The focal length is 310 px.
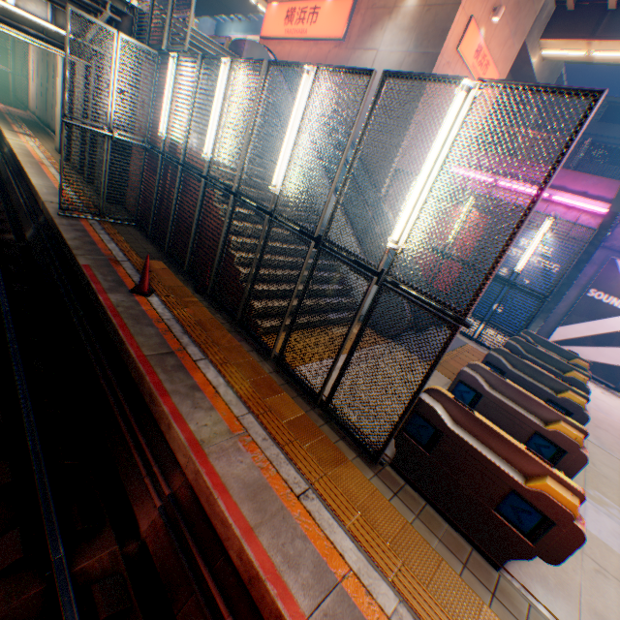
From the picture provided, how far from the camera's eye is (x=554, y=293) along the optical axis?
12055 millimetres

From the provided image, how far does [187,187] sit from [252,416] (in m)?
6.61

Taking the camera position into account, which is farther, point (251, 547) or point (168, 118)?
point (168, 118)

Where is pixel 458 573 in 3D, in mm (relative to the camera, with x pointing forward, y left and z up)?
(3586, -1720, -3042)

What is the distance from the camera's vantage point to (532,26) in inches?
617

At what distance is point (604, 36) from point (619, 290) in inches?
520

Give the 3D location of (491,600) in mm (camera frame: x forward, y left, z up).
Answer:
(3441, -2016, -3221)

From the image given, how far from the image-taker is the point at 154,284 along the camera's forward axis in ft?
23.5

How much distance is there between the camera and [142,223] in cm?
986

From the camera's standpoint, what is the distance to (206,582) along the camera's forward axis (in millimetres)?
3363

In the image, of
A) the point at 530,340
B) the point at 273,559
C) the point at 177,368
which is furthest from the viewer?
the point at 530,340

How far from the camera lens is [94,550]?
11.9 ft

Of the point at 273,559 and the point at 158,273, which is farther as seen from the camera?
the point at 158,273

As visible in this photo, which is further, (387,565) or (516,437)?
(516,437)

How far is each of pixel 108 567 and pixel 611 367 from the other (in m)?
16.4

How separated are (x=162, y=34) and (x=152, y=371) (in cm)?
914

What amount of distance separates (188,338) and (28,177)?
11.0m

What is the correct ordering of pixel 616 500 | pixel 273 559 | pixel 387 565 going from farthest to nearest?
pixel 616 500 → pixel 387 565 → pixel 273 559

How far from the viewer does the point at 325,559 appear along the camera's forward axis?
3232 millimetres

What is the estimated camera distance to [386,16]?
13.1 metres

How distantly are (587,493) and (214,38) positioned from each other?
66.2ft

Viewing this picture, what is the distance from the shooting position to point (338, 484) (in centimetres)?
407

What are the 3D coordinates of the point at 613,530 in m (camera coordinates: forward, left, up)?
(5.12, -5.01, -3.64)
